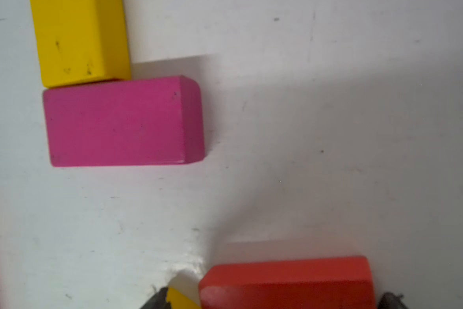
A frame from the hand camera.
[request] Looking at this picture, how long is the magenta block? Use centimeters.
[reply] About 6.1 centimeters.
